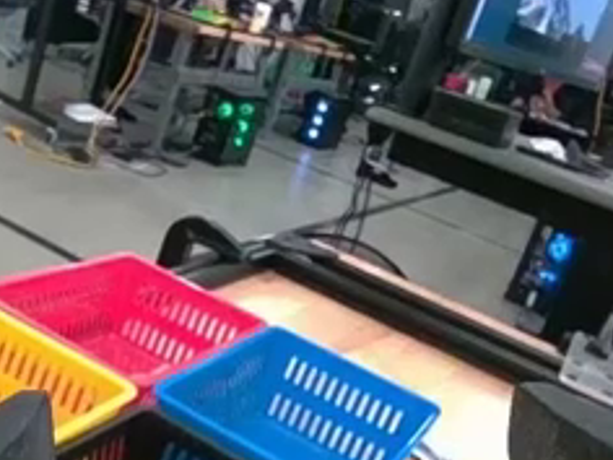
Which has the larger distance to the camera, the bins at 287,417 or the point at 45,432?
the bins at 287,417
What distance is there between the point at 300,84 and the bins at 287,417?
4.336 meters
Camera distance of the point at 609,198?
1.076 meters
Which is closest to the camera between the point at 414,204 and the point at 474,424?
the point at 474,424
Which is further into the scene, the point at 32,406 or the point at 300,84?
the point at 300,84
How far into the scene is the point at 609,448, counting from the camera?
0.088 meters
